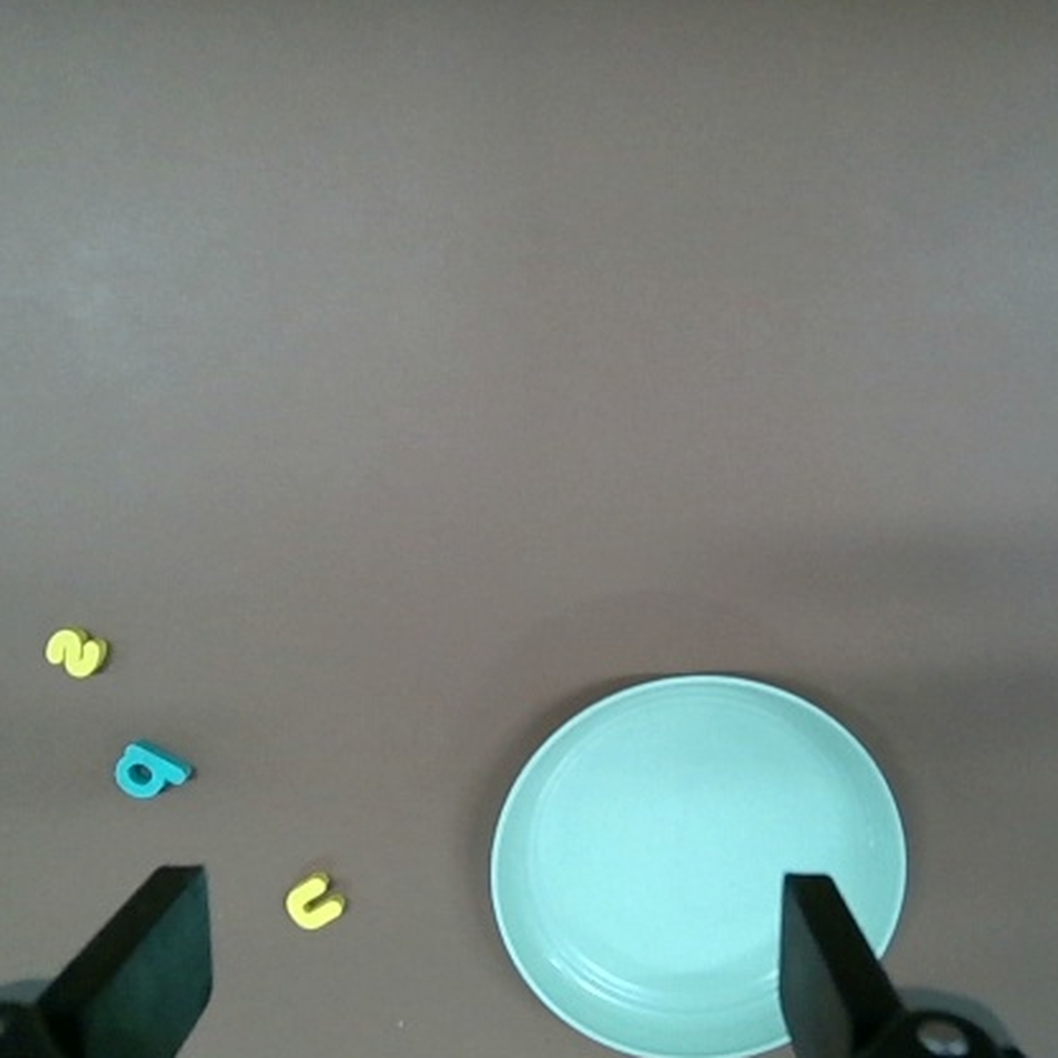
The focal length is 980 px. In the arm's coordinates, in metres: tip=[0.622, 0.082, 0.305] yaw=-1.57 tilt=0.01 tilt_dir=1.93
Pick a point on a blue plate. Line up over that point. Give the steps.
Blue plate: at (649, 836)
Spot straight below the gripper: (544, 586)
Offset right in the picture: about 0.050 m
Offset up in the picture: about -0.126 m
Picture right, in the arm's axes = (cos(yaw), sin(yaw)) = (cos(-1.57), sin(-1.57)) = (0.001, -1.000)
Picture up, in the arm's axes = (-sin(yaw), cos(yaw)) = (1.000, 0.001)
Move = offset right * picture right + offset up * picture up = 0.050 * (0.001, -1.000) + (-0.126) * (1.000, 0.001) = (-0.126, -0.050) m
New position = tip + move = (0.622, 0.082) + (-0.126, -0.050) = (0.496, 0.032) m
Distance to move = sqrt((-0.126)^2 + (-0.050)^2) = 0.136 m
Lined up before the move (within 0.02 m)? 0.136 >= 0.02, so no
